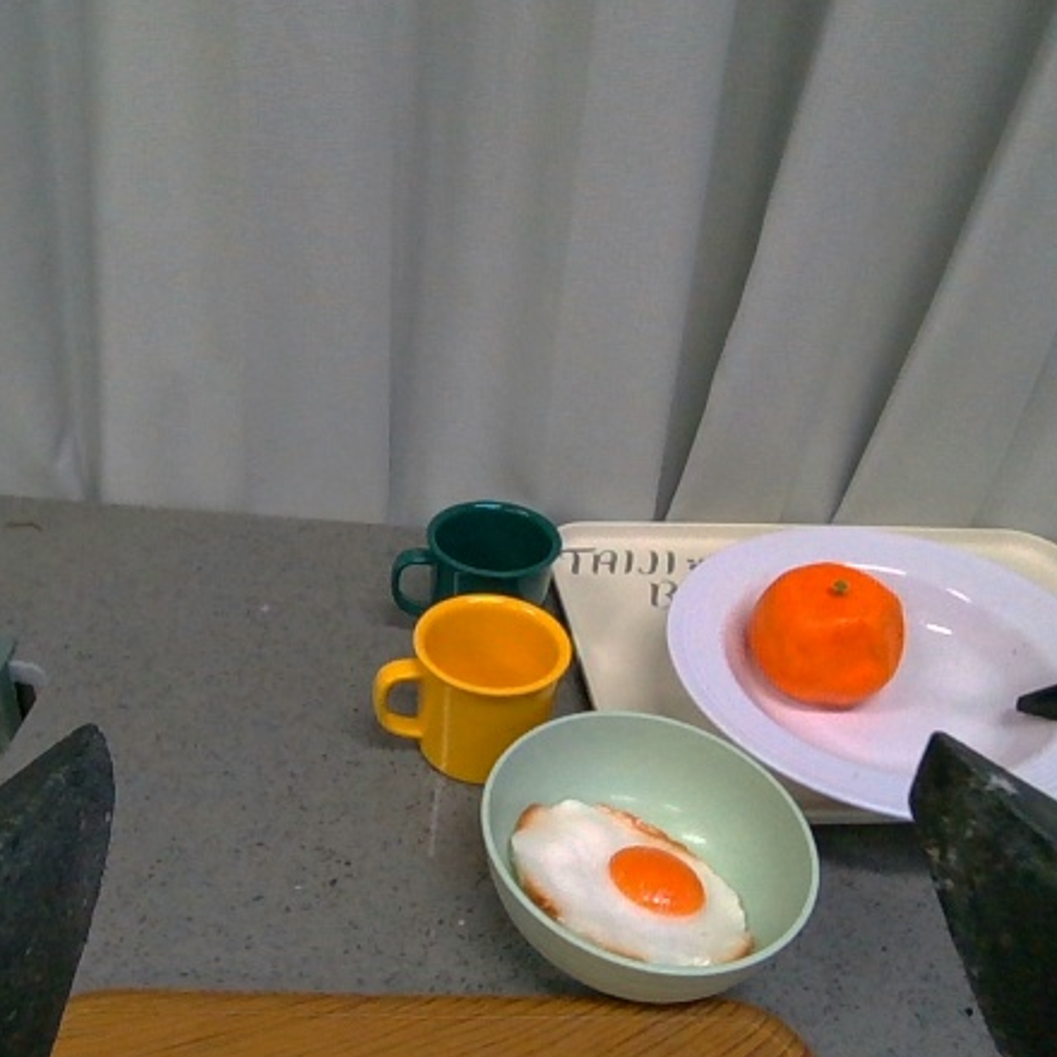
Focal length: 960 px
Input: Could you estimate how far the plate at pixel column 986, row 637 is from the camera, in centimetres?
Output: About 53.0 cm from the camera.
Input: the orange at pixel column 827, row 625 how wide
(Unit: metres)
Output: My estimate is 0.075 m.
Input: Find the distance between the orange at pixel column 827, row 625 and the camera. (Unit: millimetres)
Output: Looks like 490 mm.
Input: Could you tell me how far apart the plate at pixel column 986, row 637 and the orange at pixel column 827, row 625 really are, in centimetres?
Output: 11.4 cm
